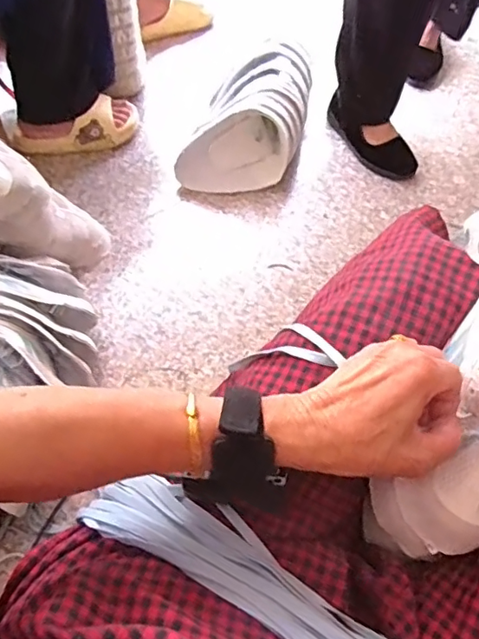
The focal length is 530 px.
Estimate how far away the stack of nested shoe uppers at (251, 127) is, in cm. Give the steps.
Edge pixels: (300, 46), (212, 195)
Real size ≈ 34.7 cm
Apparent size = sqrt((300 - 212)^2 + (195 - 46)^2) = 173 px
Depth = focal length * real size / apparent size = 530 * 34.7 / 173 = 106.3 cm
